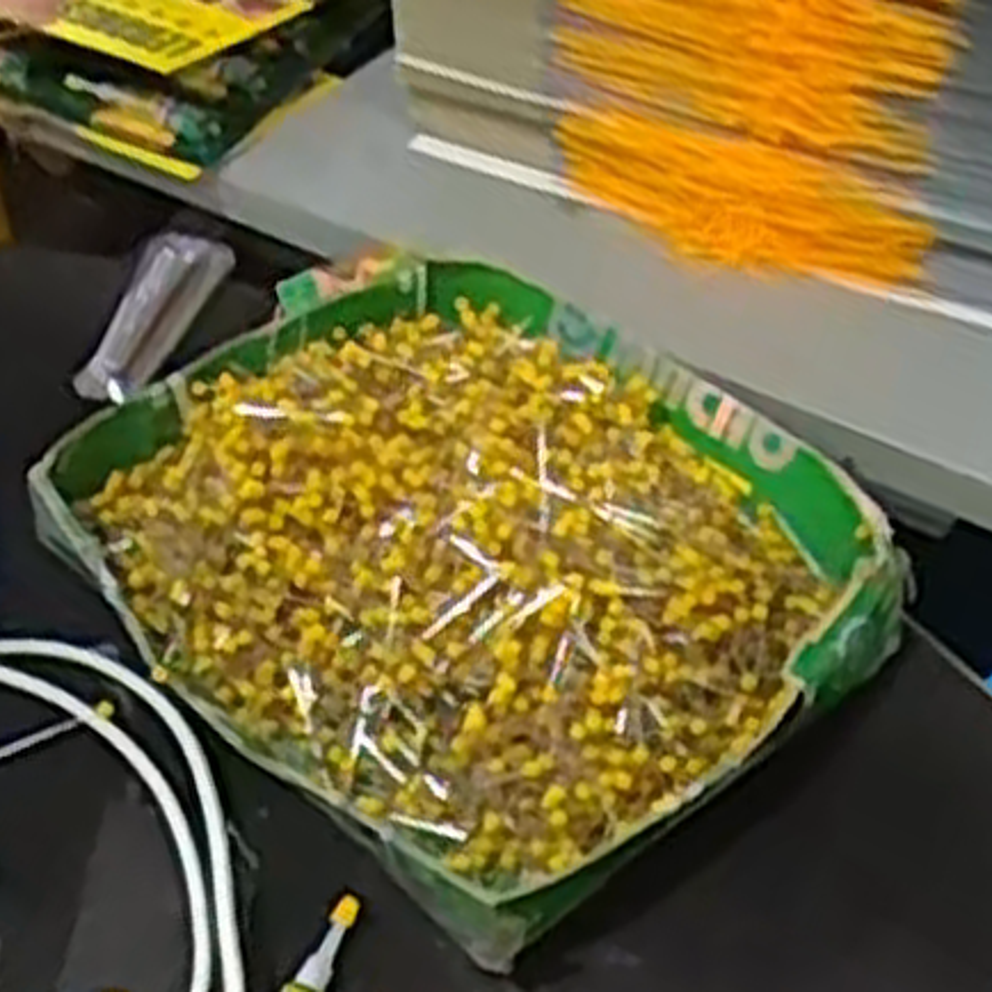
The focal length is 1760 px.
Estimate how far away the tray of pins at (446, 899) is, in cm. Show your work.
Edges: (223, 342), (696, 814)
True size: about 23.2 cm
Size in pixels = sqrt((696 - 223)^2 + (814 - 342)^2) = 668 px
Distance = focal length * true size / size in pixels = 1760 * 23.2 / 668 = 61.1 cm
